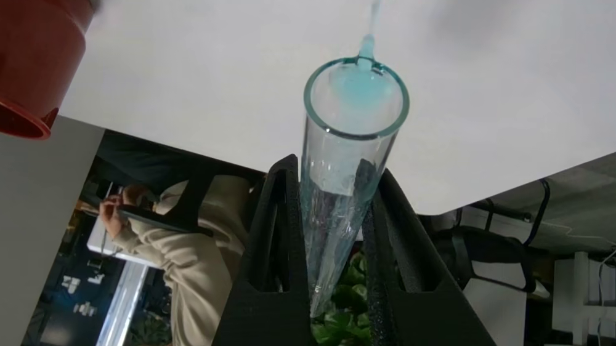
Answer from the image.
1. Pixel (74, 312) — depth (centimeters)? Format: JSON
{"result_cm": 315.7}
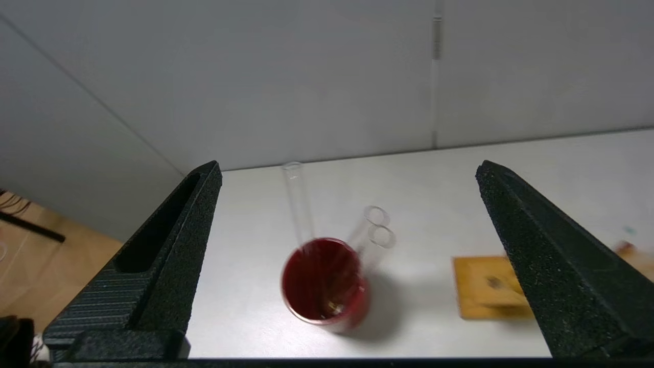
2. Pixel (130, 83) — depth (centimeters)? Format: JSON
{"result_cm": 38.5}
